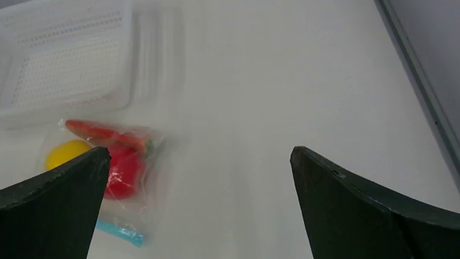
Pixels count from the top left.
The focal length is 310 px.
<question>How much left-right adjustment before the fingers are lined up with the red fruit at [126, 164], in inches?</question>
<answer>4.3 left</answer>
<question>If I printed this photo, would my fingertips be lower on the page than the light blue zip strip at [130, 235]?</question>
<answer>no</answer>
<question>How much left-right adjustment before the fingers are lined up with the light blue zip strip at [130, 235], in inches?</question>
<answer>4.1 left</answer>
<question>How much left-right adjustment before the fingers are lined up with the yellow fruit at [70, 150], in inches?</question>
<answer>7.9 left</answer>
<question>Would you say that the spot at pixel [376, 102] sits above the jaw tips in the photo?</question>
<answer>yes</answer>
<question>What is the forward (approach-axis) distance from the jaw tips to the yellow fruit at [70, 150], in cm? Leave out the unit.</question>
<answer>17.1</answer>
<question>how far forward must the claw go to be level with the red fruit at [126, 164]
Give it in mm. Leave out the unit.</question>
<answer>141</answer>
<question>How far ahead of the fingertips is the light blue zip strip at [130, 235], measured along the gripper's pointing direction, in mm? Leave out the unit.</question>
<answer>64</answer>
